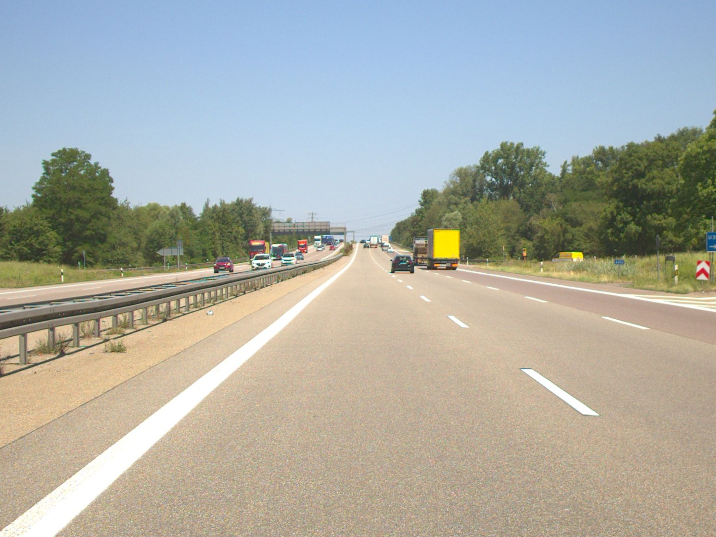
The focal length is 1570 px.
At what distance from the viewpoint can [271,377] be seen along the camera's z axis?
19.4m

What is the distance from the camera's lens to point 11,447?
12.3 metres

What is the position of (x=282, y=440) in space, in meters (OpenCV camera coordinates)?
(-0.62, 1.41, 12.98)

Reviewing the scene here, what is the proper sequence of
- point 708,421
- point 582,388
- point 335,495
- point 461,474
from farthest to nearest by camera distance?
point 582,388 → point 708,421 → point 461,474 → point 335,495

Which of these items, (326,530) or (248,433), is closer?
(326,530)

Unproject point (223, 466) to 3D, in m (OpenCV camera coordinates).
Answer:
(-0.97, 1.42, 11.39)

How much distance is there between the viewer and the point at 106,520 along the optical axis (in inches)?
357

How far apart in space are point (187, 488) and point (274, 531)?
1.76m

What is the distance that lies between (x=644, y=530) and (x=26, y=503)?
146 inches

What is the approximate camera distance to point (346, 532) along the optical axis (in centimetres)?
870

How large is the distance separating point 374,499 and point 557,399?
7.36m

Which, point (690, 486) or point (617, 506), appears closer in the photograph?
point (617, 506)

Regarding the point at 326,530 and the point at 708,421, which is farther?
the point at 708,421

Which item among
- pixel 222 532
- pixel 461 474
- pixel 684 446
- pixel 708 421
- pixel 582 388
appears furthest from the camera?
pixel 582 388

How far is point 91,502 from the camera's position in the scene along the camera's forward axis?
381 inches

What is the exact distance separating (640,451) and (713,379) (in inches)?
310

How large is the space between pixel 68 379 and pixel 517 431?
7239 millimetres

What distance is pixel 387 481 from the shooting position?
10.7m

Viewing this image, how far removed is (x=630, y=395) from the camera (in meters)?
17.5

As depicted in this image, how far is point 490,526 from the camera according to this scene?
8898mm

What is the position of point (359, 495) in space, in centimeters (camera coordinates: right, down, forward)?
(1, 144, 1004)

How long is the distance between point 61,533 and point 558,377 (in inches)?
474

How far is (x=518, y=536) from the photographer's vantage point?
28.3 feet
